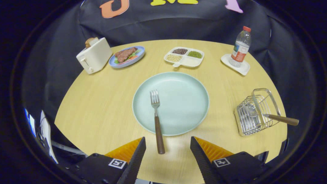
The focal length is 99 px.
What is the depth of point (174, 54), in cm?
40.5
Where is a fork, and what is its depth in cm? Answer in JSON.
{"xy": [156, 121], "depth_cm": 20.2}
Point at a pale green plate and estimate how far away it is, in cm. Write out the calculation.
Pixel: (185, 105)
Endpoints: (132, 104), (209, 104)
Span in the image = 209 - 132 = 77 px
True span ≈ 19.9 cm
Distance = focal length * true span / span in the image = 99 * 19.9 / 77 = 25.6 cm
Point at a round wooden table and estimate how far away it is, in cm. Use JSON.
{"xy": [94, 114], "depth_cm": 25.2}
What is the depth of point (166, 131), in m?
0.20
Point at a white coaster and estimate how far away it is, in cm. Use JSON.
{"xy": [236, 65], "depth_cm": 34.1}
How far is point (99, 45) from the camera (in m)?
0.34
